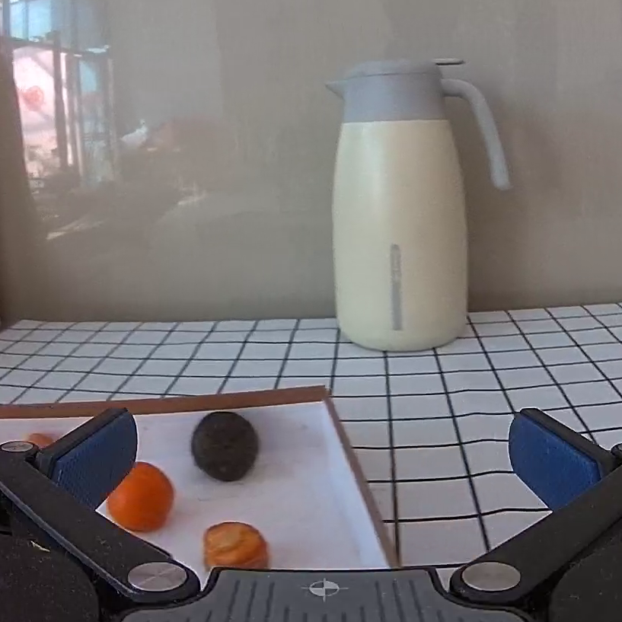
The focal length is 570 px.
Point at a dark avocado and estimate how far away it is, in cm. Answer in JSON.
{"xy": [224, 447], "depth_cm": 33.6}
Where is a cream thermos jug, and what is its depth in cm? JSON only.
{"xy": [400, 207], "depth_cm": 50.5}
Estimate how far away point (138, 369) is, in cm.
52.4
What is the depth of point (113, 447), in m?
0.120
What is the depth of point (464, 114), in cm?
58.9
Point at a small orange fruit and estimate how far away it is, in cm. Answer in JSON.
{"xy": [236, 543], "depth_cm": 24.8}
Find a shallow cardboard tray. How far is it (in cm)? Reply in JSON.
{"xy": [352, 481], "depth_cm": 27.2}
